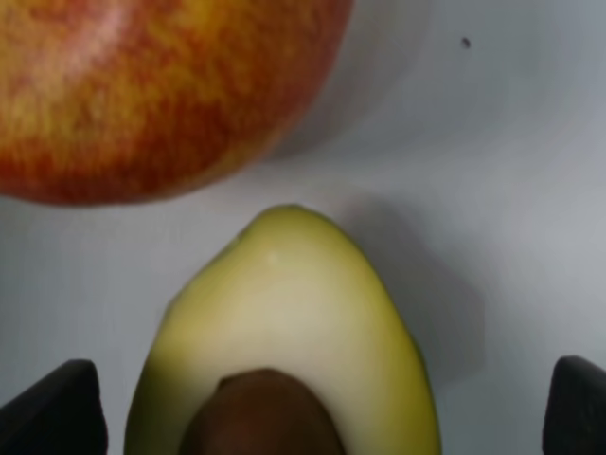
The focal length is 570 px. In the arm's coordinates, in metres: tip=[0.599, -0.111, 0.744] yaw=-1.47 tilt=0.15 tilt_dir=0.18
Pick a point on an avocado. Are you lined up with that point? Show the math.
Avocado: pixel (285, 323)
Spot straight below the gripper: (323, 378)
Error right in the image ≈ -0.007 m
Error up in the image ≈ 0.013 m
Image right, in the arm's axes = (cos(yaw), sin(yaw)) = (cos(-1.47), sin(-1.47)) = (0.101, -0.995)
Image up, in the arm's axes = (-sin(yaw), cos(yaw)) = (0.995, 0.101)
Move = error right × image right + error up × image up = -0.007 × (0.101, -0.995) + 0.013 × (0.995, 0.101) = (0.012, 0.008) m
New position = tip + move = (0.599, -0.111) + (0.012, 0.008) = (0.611, -0.103) m
Length of the move = √(0.012² + 0.008²) = 0.014 m
Lined up (within 0.02 m)? 0.014 < 0.02, so yes
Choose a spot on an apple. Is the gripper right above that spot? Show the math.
Apple: pixel (143, 85)
Spot straight below the gripper: (323, 378)
Error right in the image ≈ -0.022 m
Error up in the image ≈ 0.059 m
Image right, in the arm's axes = (cos(yaw), sin(yaw)) = (cos(-1.47), sin(-1.47)) = (0.101, -0.995)
Image up, in the arm's axes = (-sin(yaw), cos(yaw)) = (0.995, 0.101)
Move = error right × image right + error up × image up = -0.022 × (0.101, -0.995) + 0.059 × (0.995, 0.101) = (0.056, 0.028) m
New position = tip + move = (0.599, -0.111) + (0.056, 0.028) = (0.655, -0.083) m
Length of the move = √(0.056² + 0.028²) = 0.063 m
Lined up (within 0.02 m)? 0.063 ≥ 0.02, so no
